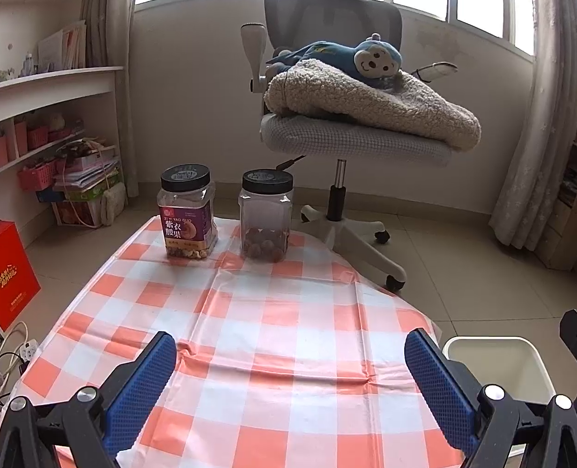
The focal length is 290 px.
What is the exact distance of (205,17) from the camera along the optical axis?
3.353 feet

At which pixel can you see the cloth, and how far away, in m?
(278, 318), 0.426 m

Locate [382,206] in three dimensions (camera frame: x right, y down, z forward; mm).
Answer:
(493, -148, 1438)

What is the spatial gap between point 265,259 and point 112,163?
1108 mm

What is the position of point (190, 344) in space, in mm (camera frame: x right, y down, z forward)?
(-140, 155, 366)

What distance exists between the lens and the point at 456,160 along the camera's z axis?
1.28 metres

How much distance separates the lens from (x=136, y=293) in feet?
1.47

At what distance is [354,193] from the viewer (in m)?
1.42

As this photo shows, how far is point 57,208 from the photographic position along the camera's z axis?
1.13m

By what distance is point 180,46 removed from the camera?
108.8 cm

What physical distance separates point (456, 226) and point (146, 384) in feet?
5.40

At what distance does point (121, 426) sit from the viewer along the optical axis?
2.31 inches

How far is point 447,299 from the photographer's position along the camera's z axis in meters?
0.87

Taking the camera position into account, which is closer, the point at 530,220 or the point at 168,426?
the point at 168,426

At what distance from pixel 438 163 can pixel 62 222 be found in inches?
66.09

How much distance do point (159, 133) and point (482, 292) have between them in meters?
1.65

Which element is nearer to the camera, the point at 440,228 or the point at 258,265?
the point at 258,265

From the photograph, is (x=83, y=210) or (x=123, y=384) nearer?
(x=123, y=384)
